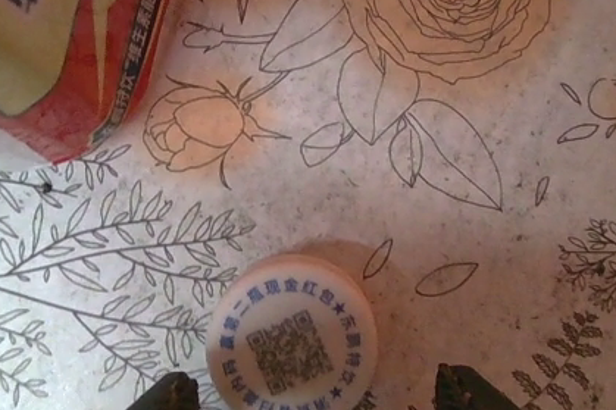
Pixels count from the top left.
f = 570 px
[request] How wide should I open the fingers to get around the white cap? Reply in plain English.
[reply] 30 mm
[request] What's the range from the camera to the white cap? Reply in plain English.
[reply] About 96 mm.
